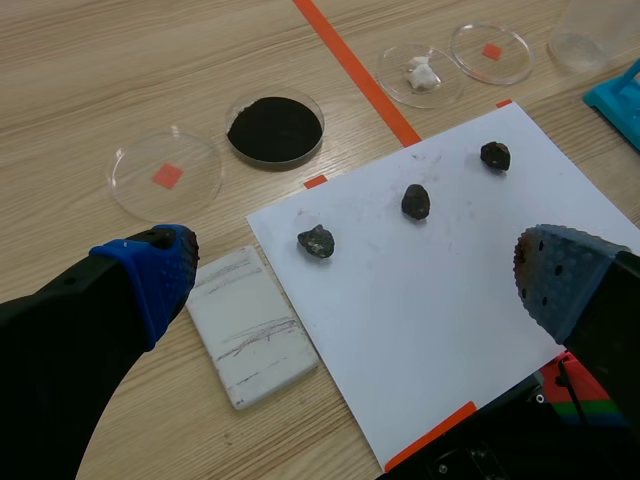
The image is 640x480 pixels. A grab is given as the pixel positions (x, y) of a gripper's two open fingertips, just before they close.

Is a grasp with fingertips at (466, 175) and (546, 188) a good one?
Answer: No

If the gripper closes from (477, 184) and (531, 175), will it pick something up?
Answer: No

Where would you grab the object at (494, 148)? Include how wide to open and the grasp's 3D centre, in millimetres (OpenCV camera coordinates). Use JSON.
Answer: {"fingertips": [[473, 163], [512, 157]], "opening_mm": 40, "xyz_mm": [155, -79, 358]}

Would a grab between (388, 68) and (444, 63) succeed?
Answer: Yes

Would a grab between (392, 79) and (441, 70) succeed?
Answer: Yes

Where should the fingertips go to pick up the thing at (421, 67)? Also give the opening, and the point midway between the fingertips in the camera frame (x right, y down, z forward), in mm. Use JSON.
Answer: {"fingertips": [[397, 81], [439, 72]], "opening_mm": 49, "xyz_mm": [97, -174, 400]}

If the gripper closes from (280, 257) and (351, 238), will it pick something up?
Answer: Yes

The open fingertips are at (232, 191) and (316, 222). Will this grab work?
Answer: No

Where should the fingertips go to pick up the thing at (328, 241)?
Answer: [[284, 243], [347, 251]]

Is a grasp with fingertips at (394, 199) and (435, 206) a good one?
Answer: Yes

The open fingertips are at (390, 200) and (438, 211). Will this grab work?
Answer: Yes

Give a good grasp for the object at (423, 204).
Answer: [[389, 204], [438, 206]]

